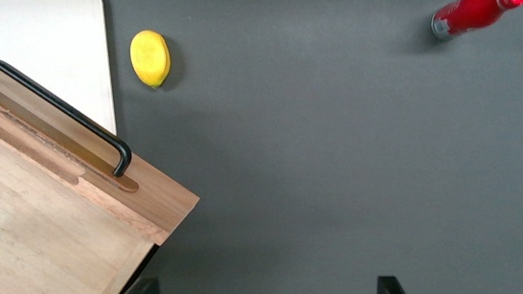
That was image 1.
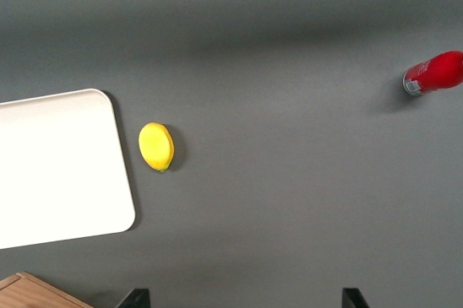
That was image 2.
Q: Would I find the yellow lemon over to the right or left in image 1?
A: left
